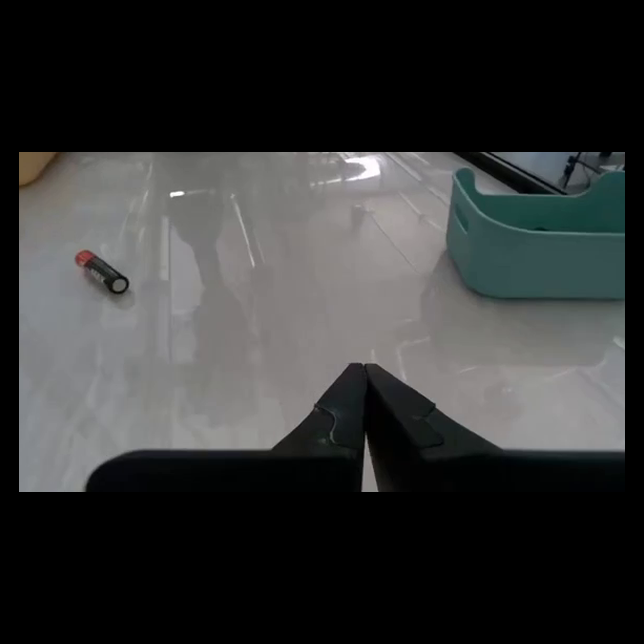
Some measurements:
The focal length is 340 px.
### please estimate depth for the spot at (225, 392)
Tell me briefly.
It's 0.185 metres away.

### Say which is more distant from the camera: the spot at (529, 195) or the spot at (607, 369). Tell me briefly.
I'd go with the spot at (529, 195).

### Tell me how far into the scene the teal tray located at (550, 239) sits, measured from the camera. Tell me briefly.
I'd say 0.191 metres.

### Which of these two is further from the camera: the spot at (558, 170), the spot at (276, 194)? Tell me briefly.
Probably the spot at (558, 170).

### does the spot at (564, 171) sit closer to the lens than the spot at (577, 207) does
no

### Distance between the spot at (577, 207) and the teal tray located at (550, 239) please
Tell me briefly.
It's about 0.128 metres.

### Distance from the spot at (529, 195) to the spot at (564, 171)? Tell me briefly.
Around 3.096 metres.

